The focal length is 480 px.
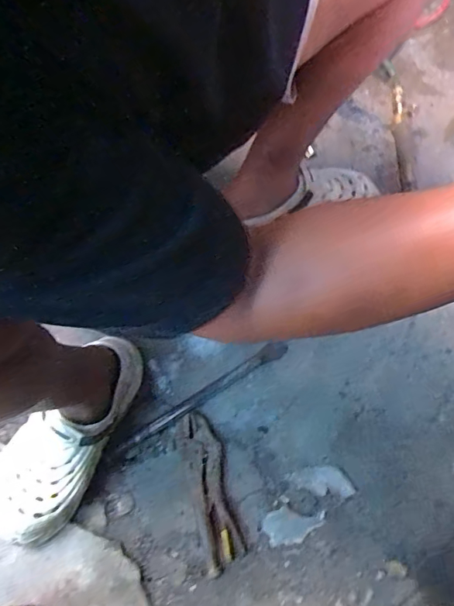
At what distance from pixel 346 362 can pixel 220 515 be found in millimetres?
287

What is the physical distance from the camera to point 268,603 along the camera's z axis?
613mm

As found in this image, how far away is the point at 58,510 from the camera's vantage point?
1.995 feet

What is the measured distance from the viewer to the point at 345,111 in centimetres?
93.7

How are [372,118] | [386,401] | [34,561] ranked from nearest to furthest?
[34,561], [386,401], [372,118]

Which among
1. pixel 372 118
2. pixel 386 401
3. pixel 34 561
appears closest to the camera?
pixel 34 561

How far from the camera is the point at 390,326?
0.748 m

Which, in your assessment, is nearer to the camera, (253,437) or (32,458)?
(32,458)

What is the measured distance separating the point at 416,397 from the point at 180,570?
40.6 cm

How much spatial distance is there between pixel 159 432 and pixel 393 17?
1.990 ft

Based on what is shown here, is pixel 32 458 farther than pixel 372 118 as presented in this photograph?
No

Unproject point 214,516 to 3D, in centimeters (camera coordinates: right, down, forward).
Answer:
(-1.7, 28.8, 64.6)

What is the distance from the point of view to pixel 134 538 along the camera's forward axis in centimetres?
63.8

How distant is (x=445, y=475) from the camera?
66.0 centimetres

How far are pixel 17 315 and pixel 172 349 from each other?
50.0 cm

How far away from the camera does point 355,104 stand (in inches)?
37.17

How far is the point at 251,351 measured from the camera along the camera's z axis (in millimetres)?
736

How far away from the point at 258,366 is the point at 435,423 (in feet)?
0.875

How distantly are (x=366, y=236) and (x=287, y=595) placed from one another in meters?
0.521

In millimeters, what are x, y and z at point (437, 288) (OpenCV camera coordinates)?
(133, -9, 302)

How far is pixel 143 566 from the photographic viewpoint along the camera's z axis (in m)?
0.626

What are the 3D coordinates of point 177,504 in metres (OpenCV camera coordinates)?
(-0.069, 0.278, 0.661)
